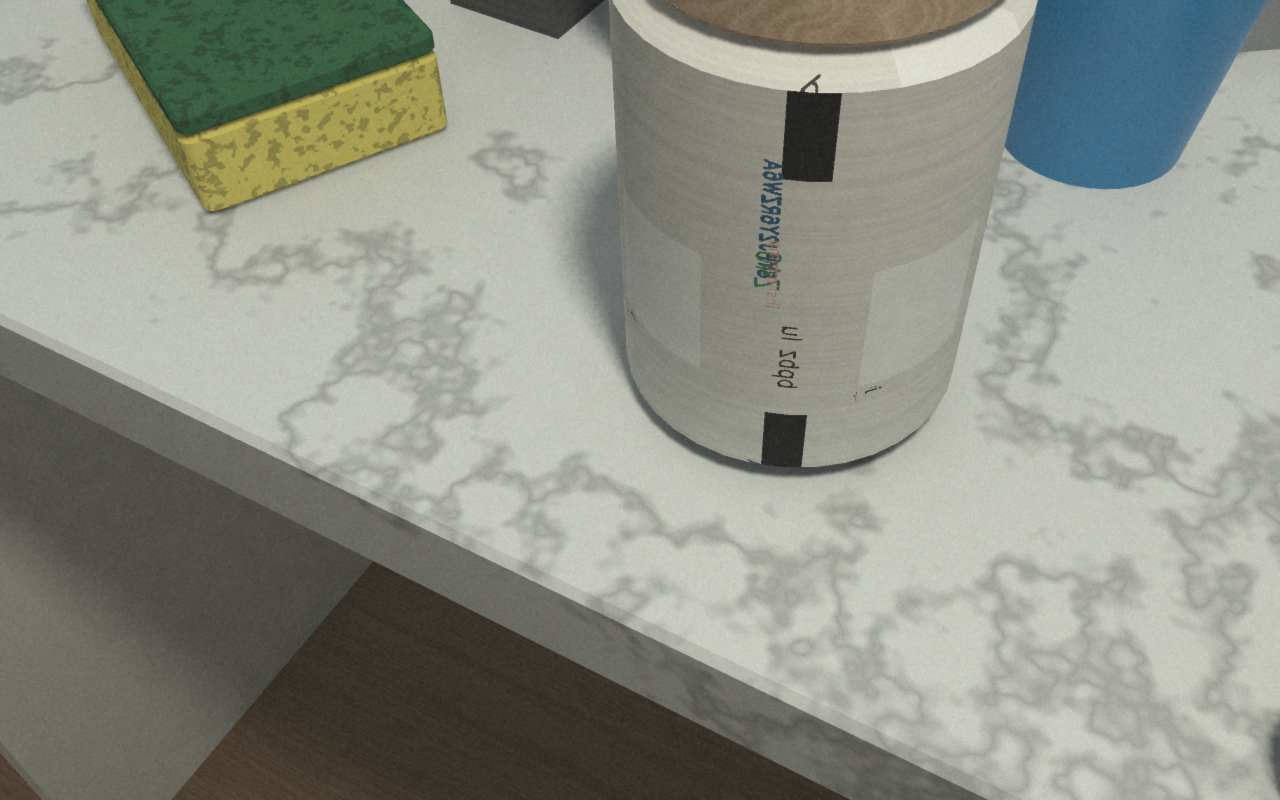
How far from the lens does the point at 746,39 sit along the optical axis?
20.1cm

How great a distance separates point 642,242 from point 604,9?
0.610ft

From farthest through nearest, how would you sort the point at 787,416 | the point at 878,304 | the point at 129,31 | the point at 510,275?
1. the point at 129,31
2. the point at 510,275
3. the point at 787,416
4. the point at 878,304

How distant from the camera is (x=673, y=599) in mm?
255

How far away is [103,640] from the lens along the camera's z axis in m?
0.79

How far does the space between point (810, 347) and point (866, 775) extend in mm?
84

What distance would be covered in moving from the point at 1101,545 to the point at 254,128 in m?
0.23

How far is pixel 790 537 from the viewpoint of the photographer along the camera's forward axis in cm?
26.4

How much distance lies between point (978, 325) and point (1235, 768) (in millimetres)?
118

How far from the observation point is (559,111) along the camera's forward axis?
14.54 inches

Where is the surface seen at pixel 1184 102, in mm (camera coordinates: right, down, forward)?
(137, -75, 315)

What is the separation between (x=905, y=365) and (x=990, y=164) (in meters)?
0.04

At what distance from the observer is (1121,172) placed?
1.093 feet

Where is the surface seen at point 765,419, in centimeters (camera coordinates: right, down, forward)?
(2.6, 0.4, 25.9)

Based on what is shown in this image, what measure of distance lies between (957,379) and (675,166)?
0.343 feet

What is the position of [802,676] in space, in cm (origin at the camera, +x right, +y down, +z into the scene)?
(3.1, 5.4, 24.2)

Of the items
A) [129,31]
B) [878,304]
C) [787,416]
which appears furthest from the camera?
[129,31]

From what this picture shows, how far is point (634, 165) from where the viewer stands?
23.6cm

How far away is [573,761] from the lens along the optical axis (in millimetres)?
935

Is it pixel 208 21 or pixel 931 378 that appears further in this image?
pixel 208 21

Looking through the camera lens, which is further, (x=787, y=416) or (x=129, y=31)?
(x=129, y=31)

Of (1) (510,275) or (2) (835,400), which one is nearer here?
(2) (835,400)

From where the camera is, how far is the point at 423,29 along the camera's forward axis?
342mm
